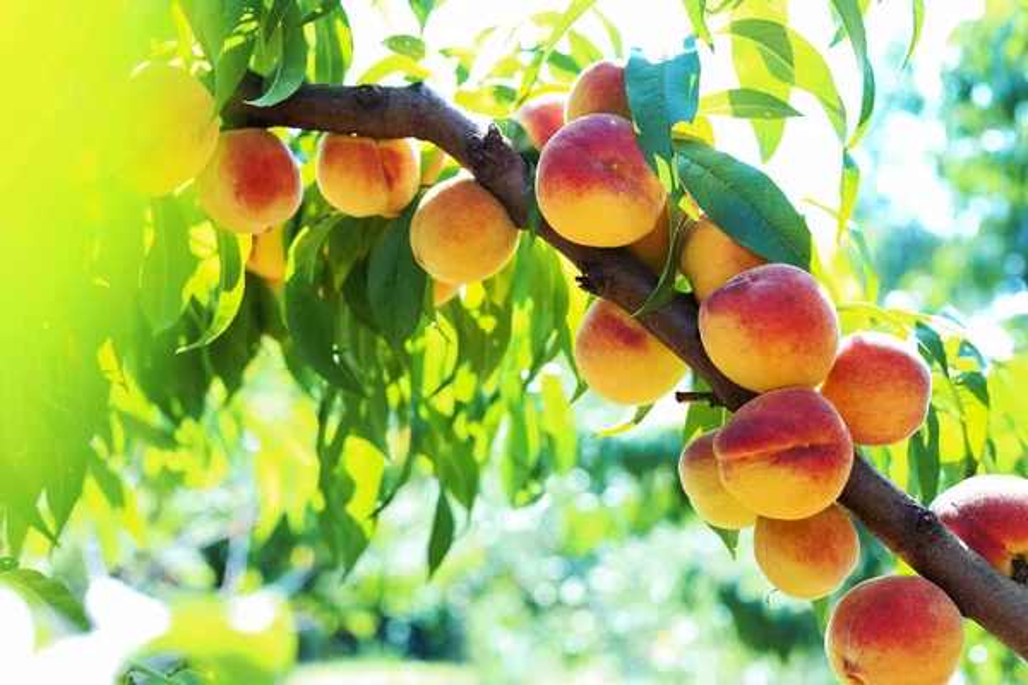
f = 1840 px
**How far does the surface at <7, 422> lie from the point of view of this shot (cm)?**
106.7

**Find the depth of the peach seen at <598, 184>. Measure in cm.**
96.1

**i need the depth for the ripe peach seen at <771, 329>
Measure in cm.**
92.6

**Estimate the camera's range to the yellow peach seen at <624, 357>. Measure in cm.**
103.6

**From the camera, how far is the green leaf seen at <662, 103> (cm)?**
92.3

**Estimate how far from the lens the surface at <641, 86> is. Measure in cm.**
93.2

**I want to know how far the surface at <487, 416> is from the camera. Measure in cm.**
137.1

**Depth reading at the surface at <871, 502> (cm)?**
95.4

